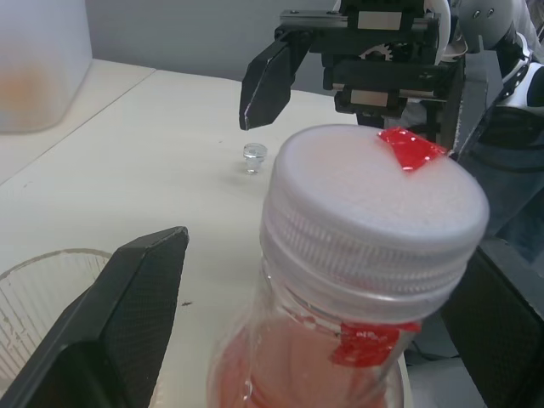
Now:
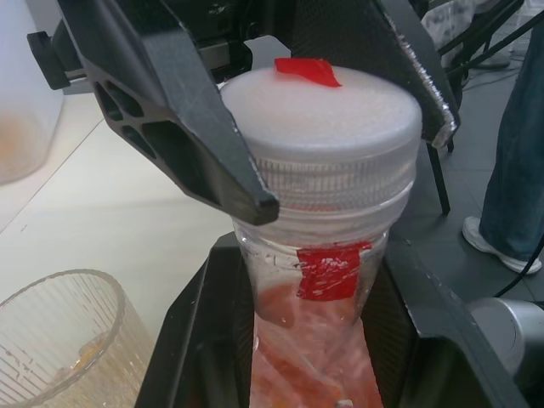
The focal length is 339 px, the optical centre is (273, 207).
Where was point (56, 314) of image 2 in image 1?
[59, 289]
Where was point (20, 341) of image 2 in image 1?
[19, 309]
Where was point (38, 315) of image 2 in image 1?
[42, 286]
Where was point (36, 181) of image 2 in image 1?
[48, 137]
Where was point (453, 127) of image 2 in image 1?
moved
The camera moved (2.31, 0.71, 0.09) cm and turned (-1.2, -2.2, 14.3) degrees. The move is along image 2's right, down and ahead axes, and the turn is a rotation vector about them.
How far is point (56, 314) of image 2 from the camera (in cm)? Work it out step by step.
Same point in image 1: (59, 289)
Lens distortion: small
With the camera's turn undone = (59, 289) rotated by (1.2, 2.2, -14.3) degrees = (103, 327)
Parallax in x = 103 − 56 = 47 px
Pixels from centre = 103 − 273 = -170 px
Depth = (focal length × move right − pixels from centre × move ahead) ÷ parallax = (339 × 2.31 − (-170) × 0.09) ÷ 47 = (783.09 − (-15.3)) ÷ 47 = 798.39 ÷ 47 = 17.0 cm
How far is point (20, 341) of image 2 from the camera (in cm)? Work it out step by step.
Same point in image 1: (19, 309)
Lens distortion: small
With the camera's turn undone = (19, 309) rotated by (1.2, 2.2, -14.3) degrees = (71, 355)
Parallax in x = 71 − 20 = 51 px
Pixels from centre = 71 − 273 = -202 px
Depth = (focal length × move right − pixels from centre × move ahead) ÷ parallax = (339 × 2.31 − (-202) × 0.09) ÷ 51 = (783.09 − (-18.18)) ÷ 51 = 801.27 ÷ 51 = 15.7 cm
